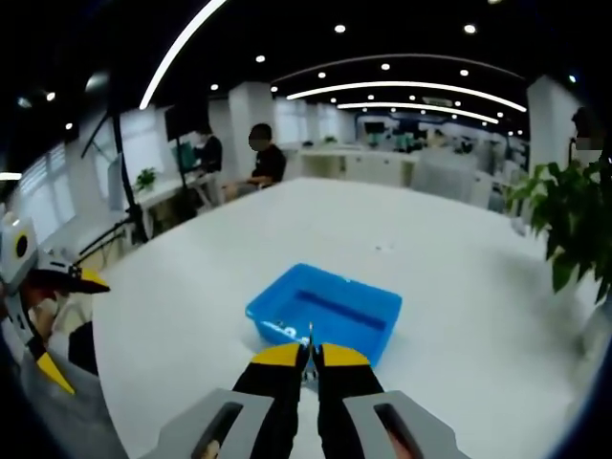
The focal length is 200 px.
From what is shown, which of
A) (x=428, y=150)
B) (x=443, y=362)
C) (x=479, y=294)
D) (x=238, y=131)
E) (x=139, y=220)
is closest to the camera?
(x=443, y=362)

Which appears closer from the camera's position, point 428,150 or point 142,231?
point 142,231

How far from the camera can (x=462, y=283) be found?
306mm

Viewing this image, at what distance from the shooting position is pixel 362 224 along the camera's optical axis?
1.815 feet

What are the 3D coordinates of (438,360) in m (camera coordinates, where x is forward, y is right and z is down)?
(0.193, 0.170, 0.155)

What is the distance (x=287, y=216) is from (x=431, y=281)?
0.458 metres

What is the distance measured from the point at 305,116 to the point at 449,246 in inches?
227.65

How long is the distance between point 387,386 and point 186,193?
2.048 m

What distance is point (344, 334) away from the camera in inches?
10.11

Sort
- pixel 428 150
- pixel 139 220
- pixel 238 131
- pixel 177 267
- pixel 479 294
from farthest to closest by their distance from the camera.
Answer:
pixel 238 131
pixel 428 150
pixel 139 220
pixel 177 267
pixel 479 294

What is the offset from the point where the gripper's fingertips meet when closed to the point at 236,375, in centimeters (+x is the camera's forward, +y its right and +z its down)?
(8.0, -9.5, 10.6)

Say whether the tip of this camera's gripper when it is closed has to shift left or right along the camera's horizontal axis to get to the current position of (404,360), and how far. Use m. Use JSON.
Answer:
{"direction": "right", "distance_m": 0.118}

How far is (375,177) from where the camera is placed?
7.732 ft

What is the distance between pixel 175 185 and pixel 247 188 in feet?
2.899

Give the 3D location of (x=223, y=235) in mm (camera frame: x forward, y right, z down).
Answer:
(560, -252, -22)

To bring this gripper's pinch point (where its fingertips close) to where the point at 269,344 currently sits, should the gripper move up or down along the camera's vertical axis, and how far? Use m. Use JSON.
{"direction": "down", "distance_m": 0.078}

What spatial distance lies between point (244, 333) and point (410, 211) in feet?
1.999

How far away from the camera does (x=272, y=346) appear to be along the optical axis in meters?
0.247

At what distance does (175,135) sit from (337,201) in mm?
1785

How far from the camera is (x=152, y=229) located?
5.170 ft

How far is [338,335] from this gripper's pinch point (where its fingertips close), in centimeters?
15.1

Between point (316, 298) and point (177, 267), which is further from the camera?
point (177, 267)

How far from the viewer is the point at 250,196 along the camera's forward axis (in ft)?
2.954

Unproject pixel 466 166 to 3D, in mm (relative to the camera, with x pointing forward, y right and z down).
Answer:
(900, 963, -467)

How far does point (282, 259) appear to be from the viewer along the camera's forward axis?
430mm

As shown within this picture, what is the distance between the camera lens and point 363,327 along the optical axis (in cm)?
26.3

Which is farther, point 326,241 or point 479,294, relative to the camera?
point 326,241
